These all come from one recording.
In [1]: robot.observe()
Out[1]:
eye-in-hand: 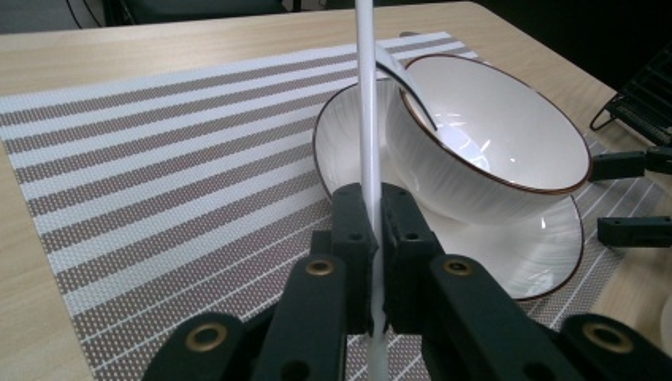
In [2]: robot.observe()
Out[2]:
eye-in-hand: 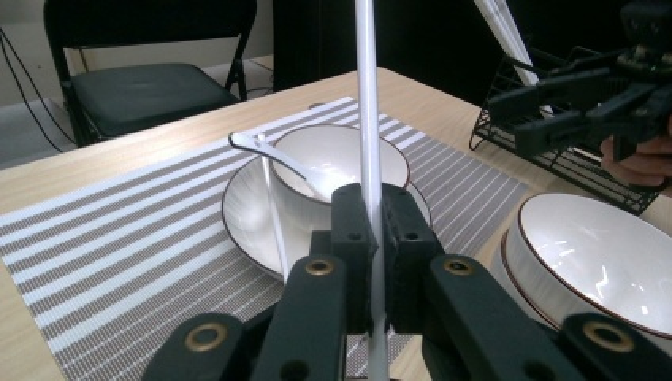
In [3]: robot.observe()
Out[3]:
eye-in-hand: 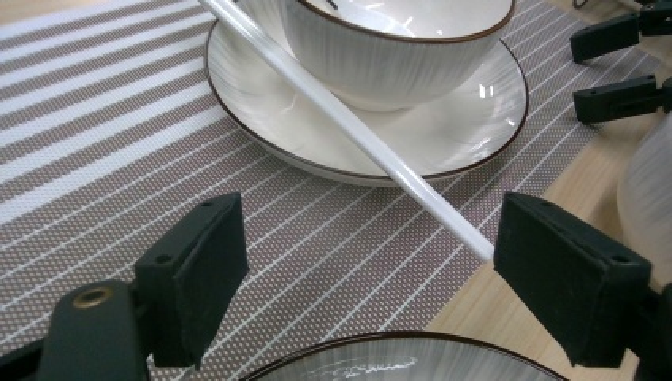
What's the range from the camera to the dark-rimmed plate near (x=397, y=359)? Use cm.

Roughly 10.3 cm from the viewpoint.

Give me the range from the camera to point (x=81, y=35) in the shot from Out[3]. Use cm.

Somewhere near 22.3 cm.

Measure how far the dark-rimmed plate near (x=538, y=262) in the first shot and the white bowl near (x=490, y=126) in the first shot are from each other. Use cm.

About 9.4 cm, straight-line.

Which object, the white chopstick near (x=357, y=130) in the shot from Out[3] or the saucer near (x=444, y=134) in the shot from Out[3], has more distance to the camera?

My answer is the saucer.

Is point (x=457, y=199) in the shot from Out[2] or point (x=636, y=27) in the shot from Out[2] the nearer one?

Pretty sure it's point (x=636, y=27) in the shot from Out[2].

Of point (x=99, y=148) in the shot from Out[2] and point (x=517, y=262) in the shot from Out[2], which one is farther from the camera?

Point (x=99, y=148) in the shot from Out[2] is the more distant one.

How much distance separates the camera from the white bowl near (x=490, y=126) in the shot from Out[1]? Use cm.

The depth is 23.7 cm.

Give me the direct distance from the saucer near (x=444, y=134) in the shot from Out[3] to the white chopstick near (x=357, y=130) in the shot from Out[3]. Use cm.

About 6.9 cm.

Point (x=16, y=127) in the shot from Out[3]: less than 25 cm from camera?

yes

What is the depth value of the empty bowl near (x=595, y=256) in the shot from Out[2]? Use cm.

The empty bowl near (x=595, y=256) in the shot from Out[2] sits about 24.7 cm away.

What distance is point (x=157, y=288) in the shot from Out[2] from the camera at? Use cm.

Looks like 24.9 cm.

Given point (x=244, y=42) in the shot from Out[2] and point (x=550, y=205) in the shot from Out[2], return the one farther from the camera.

I think point (x=244, y=42) in the shot from Out[2].

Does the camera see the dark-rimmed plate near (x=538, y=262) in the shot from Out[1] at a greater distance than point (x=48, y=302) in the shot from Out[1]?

yes

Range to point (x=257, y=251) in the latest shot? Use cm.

The camera is 15.4 cm from point (x=257, y=251) in the latest shot.

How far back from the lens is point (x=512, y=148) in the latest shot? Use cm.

21.1 cm or so.

